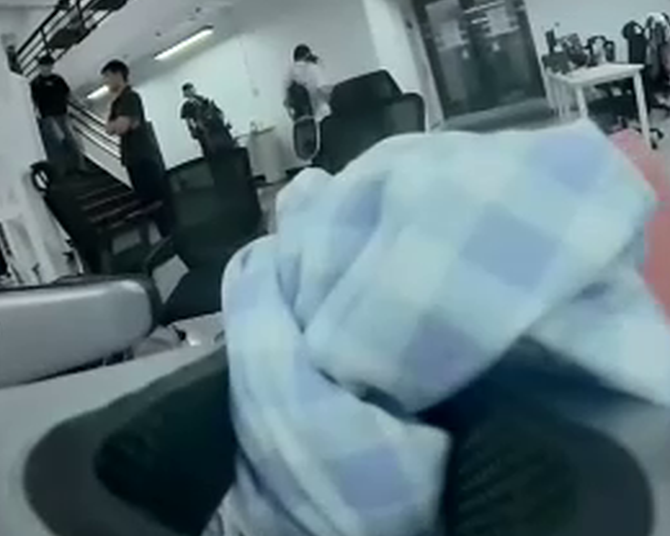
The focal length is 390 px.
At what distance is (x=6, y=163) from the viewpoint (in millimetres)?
1693

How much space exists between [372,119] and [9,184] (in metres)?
2.007

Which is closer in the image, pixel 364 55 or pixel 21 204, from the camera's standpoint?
pixel 21 204

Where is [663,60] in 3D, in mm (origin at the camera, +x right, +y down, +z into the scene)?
(3571, -1986, 2997)

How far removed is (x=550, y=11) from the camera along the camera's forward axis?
380.7 centimetres

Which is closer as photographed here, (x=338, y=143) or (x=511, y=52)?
(x=338, y=143)

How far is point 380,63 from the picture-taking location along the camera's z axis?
150.84 inches

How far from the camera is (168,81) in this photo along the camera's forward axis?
177.99 inches

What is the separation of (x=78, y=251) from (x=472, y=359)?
8.560ft

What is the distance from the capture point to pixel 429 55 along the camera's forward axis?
14.443 feet

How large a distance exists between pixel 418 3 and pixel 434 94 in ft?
3.967

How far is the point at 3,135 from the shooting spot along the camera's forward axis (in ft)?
5.327

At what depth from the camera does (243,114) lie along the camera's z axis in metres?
4.507

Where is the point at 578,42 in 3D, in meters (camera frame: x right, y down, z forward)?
(2.622, -2.238, 3.221)

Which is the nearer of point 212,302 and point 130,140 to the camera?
point 212,302

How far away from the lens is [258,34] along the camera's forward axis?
4043mm

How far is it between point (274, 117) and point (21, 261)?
328.4 centimetres

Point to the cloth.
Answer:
(400,328)
